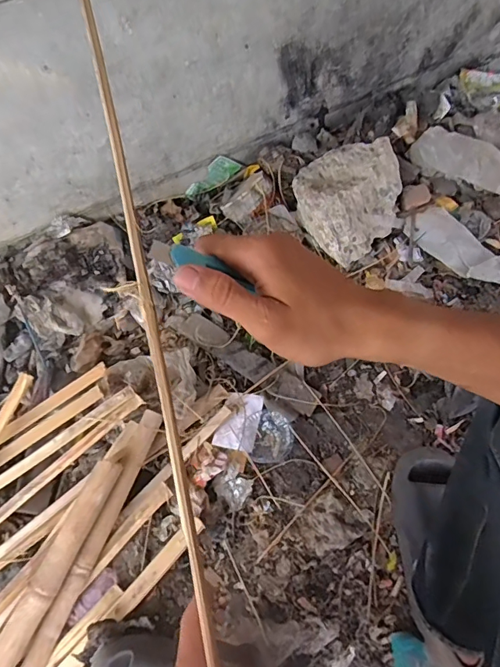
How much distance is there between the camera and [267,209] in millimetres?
942

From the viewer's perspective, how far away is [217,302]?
274 millimetres

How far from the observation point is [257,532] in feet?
2.38

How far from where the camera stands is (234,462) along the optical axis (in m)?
0.77

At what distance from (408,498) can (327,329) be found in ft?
1.69

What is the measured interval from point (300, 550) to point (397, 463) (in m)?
0.21

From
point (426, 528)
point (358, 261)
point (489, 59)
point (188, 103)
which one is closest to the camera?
point (426, 528)

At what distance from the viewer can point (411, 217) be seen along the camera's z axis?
3.045ft

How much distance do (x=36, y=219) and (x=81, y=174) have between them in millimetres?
130

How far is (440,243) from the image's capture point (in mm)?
908

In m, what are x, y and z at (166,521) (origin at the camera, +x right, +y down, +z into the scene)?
(-0.135, 0.305, 0.738)

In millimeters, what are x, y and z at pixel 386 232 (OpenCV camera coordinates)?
(278, -205, 912)

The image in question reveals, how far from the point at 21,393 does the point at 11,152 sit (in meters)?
0.40

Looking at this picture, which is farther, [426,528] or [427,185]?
[427,185]

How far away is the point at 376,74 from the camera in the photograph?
92.7 centimetres

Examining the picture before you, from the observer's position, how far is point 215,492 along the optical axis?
75.9cm

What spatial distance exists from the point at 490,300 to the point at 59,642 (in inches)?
35.62

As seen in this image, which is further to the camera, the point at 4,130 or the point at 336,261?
the point at 336,261

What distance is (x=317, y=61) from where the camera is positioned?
83.8 centimetres

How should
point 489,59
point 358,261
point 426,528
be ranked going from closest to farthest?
1. point 426,528
2. point 358,261
3. point 489,59

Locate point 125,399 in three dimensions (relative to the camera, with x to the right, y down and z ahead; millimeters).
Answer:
(-205, 109, 752)

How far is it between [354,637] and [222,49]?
947 mm

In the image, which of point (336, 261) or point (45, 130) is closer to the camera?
point (45, 130)
